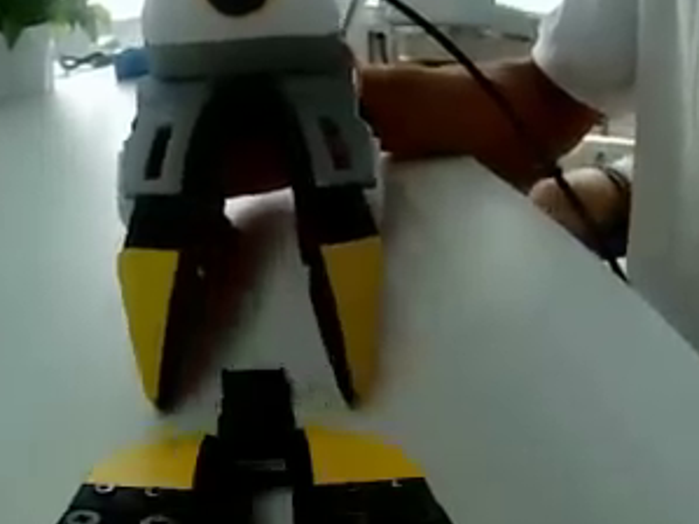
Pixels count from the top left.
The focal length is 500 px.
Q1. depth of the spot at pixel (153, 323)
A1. 5.4 inches

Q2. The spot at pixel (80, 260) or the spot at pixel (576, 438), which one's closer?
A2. the spot at pixel (576, 438)

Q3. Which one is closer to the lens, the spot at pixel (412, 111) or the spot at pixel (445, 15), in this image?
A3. the spot at pixel (412, 111)

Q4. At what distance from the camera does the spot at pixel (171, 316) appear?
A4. 5.6 inches

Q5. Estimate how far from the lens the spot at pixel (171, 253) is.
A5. 5.7 inches

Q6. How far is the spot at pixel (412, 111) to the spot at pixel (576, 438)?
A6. 10.1 inches

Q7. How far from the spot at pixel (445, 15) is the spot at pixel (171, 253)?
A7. 87.9 inches

